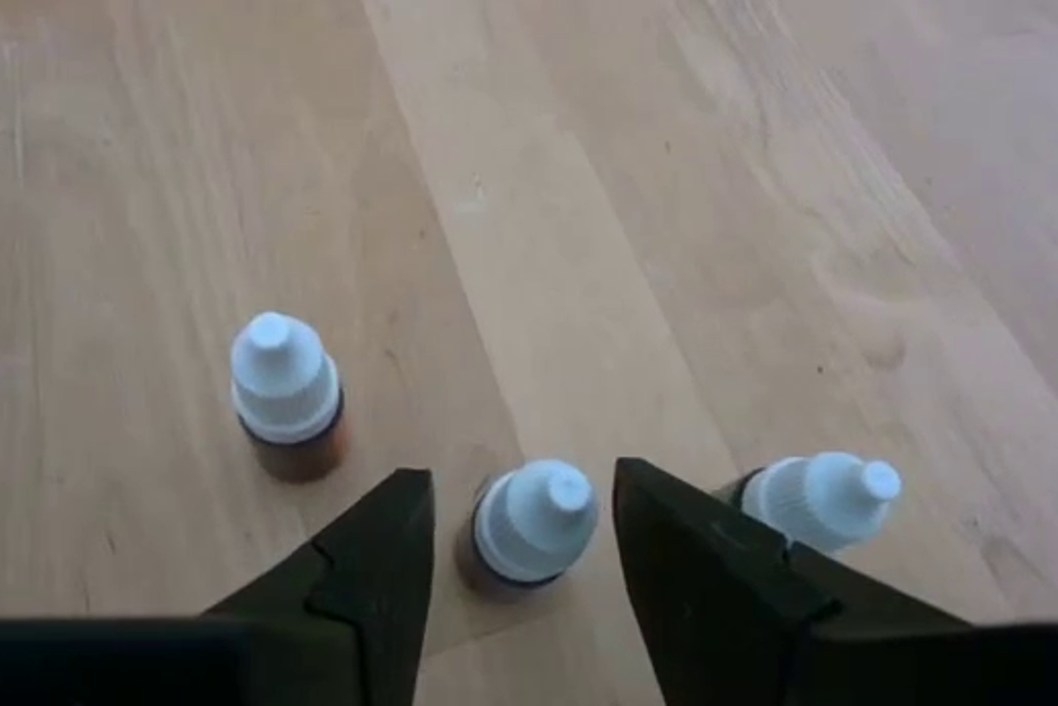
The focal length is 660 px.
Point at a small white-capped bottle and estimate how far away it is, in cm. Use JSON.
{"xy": [822, 496], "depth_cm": 10.0}
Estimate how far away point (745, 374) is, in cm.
15.5
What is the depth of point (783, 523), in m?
0.107
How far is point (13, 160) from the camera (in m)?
0.156
